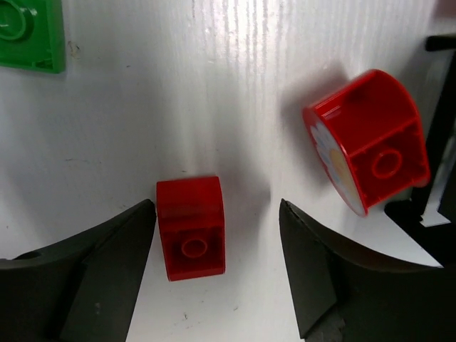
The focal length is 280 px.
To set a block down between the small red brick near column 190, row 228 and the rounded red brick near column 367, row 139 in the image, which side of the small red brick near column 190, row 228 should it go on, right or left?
right
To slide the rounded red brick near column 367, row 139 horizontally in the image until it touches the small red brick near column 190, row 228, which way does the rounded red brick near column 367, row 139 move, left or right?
left
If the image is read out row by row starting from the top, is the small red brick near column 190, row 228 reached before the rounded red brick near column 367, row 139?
no
